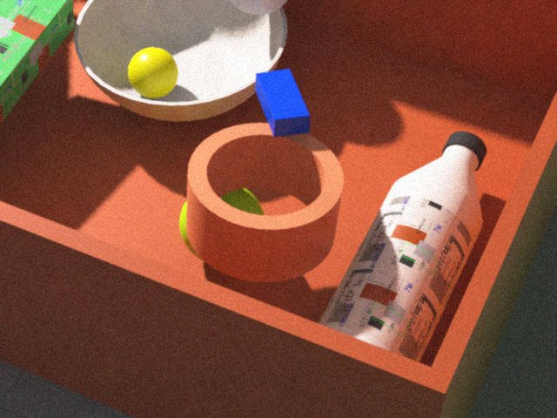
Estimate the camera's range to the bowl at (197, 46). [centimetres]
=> 97.7 centimeters.
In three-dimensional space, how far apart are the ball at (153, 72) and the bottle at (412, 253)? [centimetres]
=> 27.5 centimeters.
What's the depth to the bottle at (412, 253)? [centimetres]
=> 75.7 centimeters.
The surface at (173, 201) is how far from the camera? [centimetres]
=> 87.6 centimeters.
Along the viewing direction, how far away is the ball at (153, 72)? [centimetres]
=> 91.1 centimeters.
